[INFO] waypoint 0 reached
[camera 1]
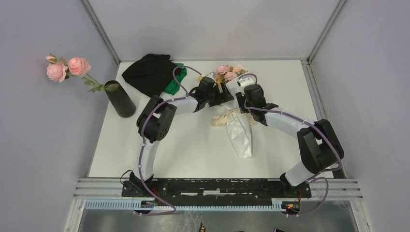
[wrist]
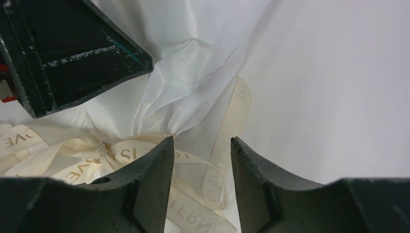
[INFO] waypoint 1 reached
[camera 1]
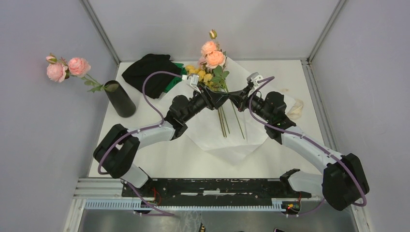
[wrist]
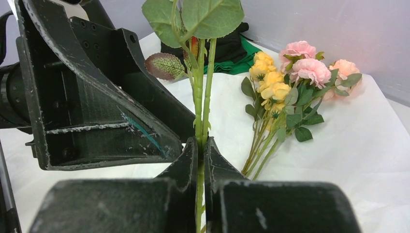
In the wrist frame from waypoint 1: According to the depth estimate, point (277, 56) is fifty-eight centimetres from the camera.
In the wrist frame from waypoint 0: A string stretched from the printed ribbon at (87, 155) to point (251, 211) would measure thirteen centimetres.
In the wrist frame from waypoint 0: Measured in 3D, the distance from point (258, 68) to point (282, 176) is eighteen centimetres.
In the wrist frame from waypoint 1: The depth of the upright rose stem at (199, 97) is fourteen centimetres.
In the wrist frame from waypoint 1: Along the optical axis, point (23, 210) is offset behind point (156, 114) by twenty-three centimetres.
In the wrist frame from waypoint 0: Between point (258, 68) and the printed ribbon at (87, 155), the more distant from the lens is point (258, 68).
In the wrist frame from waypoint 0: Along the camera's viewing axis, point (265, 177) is eight centimetres out.
